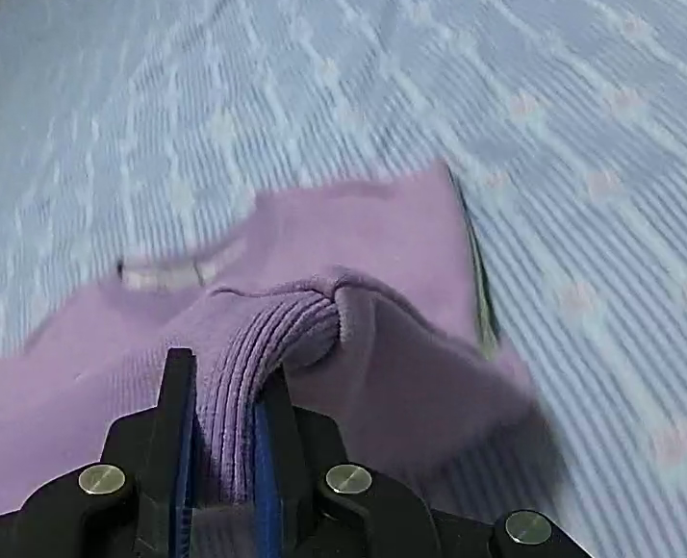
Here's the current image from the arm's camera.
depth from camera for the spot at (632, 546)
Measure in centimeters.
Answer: Around 19.4 cm.
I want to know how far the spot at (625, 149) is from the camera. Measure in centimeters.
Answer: Around 28.5 cm.
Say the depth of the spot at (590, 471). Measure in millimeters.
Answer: Around 217 mm.
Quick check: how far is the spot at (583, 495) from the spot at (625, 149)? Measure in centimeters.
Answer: Around 17.4 cm.
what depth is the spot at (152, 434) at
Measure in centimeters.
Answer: Around 9.0 cm.
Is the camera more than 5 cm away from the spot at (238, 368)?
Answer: Yes.
